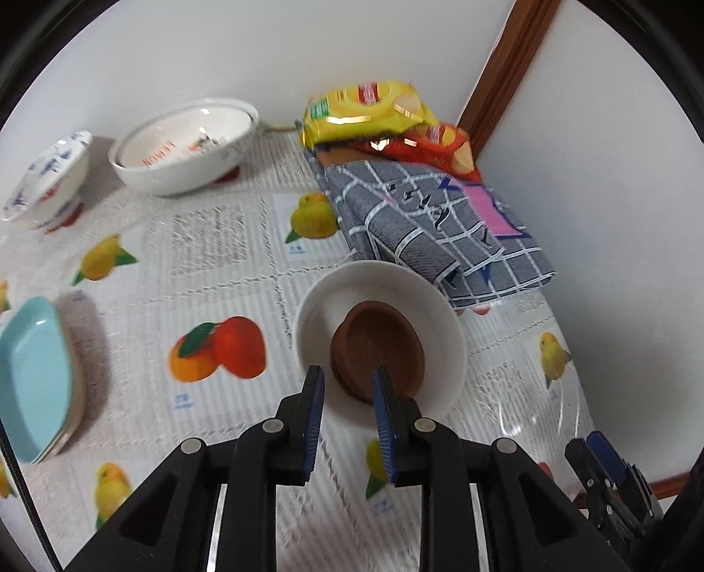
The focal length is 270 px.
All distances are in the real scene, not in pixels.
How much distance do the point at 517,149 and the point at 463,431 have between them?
0.521 meters

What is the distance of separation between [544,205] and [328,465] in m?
0.533

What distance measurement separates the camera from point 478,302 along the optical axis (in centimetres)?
27.3

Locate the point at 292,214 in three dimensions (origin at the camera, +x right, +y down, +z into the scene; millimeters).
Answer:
(-59, -99, 276)

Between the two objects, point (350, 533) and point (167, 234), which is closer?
point (350, 533)

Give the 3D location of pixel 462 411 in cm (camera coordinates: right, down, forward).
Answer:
(10.5, 9.6, 21.9)

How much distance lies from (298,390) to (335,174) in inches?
8.47

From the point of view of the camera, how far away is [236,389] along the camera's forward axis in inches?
7.37

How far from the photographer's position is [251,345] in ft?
0.675

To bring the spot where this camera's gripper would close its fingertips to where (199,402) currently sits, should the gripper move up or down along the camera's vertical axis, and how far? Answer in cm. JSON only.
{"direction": "down", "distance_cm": 3.9}

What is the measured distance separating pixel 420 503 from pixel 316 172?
0.376 meters

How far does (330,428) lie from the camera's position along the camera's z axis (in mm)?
191

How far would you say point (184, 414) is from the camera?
16.6 cm

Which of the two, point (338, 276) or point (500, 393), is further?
point (500, 393)

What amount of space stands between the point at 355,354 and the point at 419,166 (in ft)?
0.868

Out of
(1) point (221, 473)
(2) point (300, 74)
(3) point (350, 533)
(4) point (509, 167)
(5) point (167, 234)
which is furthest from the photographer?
(4) point (509, 167)

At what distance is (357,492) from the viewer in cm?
16.9

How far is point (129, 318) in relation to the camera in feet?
0.605

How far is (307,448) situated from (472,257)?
266 millimetres

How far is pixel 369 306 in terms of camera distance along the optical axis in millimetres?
183

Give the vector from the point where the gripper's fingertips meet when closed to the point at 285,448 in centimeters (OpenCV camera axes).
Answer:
(-1.8, 0.7, -6.0)

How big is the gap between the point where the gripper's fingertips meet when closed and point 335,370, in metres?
0.039

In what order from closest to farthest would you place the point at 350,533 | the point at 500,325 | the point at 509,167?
1. the point at 350,533
2. the point at 500,325
3. the point at 509,167

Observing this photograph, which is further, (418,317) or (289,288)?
(289,288)

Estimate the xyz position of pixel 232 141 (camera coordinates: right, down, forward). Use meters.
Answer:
(-0.117, -0.168, 0.222)

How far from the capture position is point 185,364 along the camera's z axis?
18.4cm

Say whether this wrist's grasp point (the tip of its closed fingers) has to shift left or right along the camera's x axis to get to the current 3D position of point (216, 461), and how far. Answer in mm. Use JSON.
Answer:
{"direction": "left", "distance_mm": 39}
